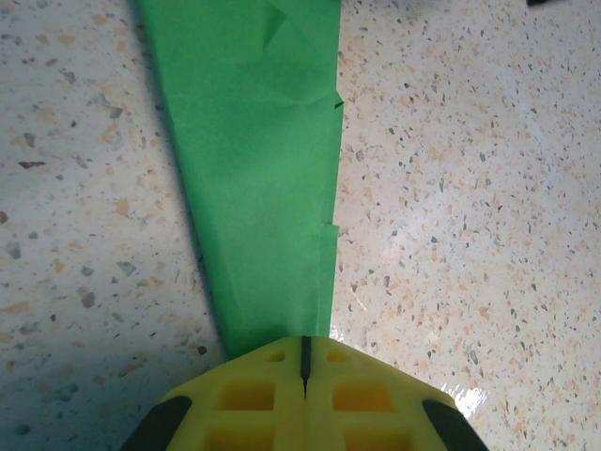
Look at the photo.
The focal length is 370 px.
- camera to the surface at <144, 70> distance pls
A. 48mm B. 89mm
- B.
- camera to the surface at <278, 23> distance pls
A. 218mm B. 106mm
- B.
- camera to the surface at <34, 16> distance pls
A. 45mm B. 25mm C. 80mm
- C.
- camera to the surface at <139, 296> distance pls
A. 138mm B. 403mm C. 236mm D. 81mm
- D.
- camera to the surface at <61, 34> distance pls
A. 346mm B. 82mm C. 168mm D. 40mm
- B.
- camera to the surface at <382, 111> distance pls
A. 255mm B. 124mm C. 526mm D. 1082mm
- B.
